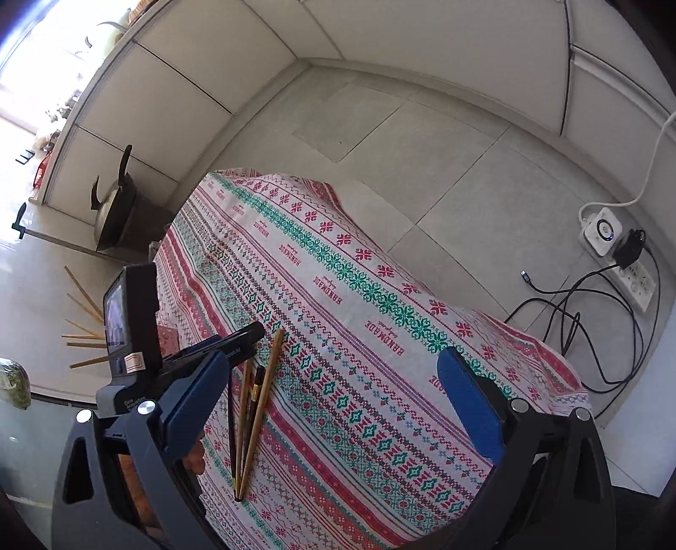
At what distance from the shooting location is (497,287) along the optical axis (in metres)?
0.397

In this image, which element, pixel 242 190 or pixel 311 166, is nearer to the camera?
pixel 242 190

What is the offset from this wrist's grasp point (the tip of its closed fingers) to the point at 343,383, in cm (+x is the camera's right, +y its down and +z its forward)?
(0.8, 5.5, 8.8)

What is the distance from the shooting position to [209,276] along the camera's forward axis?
362 mm

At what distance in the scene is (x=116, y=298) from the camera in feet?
0.489

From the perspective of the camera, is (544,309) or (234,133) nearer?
(544,309)

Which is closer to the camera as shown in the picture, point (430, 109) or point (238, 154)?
point (430, 109)

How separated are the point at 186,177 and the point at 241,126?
359 millimetres

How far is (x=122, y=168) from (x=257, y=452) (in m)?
0.901

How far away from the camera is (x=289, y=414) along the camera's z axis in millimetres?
234

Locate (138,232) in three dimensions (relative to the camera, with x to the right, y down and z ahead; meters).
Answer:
(-0.769, -0.184, 0.805)

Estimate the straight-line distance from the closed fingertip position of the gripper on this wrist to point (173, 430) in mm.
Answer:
87

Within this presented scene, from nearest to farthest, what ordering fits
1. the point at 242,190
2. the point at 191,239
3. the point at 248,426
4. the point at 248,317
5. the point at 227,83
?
the point at 248,426, the point at 248,317, the point at 242,190, the point at 191,239, the point at 227,83

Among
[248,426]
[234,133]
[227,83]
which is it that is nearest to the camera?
[248,426]

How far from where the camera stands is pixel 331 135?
0.711m

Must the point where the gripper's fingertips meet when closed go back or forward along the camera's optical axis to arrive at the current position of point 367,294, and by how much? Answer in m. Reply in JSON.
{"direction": "forward", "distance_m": 0.094}

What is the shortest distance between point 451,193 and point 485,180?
0.277ft

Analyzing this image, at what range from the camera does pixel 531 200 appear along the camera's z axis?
389 mm

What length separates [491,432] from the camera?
0.061 meters

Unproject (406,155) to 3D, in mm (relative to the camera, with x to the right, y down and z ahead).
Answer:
(176, -300, 561)

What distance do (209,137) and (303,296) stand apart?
3.639 feet

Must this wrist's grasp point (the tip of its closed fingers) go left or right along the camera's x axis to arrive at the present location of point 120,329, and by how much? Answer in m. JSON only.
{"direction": "left", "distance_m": 0.155}

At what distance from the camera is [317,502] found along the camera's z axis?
0.626ft

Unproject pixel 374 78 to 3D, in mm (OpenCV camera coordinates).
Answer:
(141, -703, 705)

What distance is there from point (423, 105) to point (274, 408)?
0.765m

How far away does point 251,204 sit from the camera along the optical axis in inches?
13.95

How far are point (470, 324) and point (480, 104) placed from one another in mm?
600
